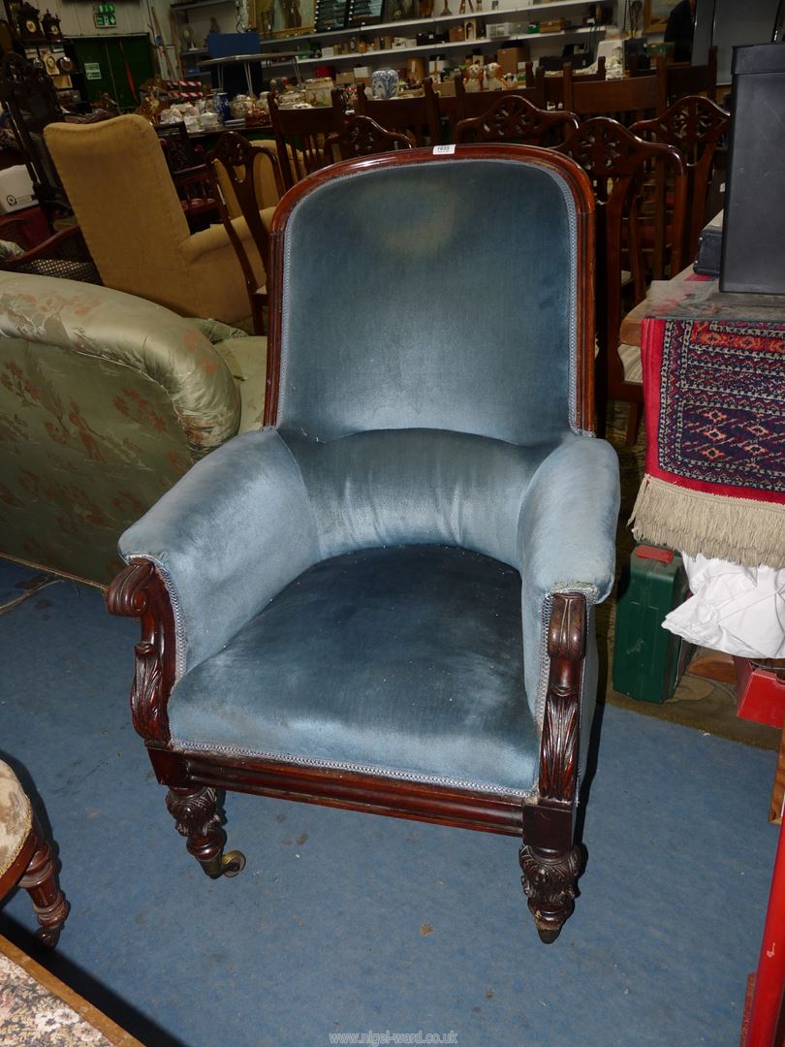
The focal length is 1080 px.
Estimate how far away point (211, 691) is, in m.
1.591
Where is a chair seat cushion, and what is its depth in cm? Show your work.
Location: (376, 675)
Endpoints: (174, 687), (520, 662)
Size in pixels = sqrt((520 - 174)^2 + (687 - 662)^2) = 347 px
True size ≈ 50.9 cm
Depth = focal length * true size / size in pixels = 1080 * 50.9 / 347 = 158.4 cm
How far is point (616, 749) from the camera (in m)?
1.990
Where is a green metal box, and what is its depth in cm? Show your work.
Location: (644, 625)
Endpoints: (643, 701), (654, 546)
Size in pixels = sqrt((654 - 643)^2 + (701 - 546)^2) = 155 px
True size ≈ 28.3 cm
Depth = focal length * true size / size in pixels = 1080 * 28.3 / 155 = 197.2 cm
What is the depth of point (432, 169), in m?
1.757
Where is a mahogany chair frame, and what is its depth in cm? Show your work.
Location: (358, 786)
Endpoints: (358, 806), (478, 145)
Size in pixels = sqrt((478 - 358)^2 + (806 - 145)^2) = 672 px
True size ≈ 97.8 cm
Depth = focal length * true size / size in pixels = 1080 * 97.8 / 672 = 157.2 cm
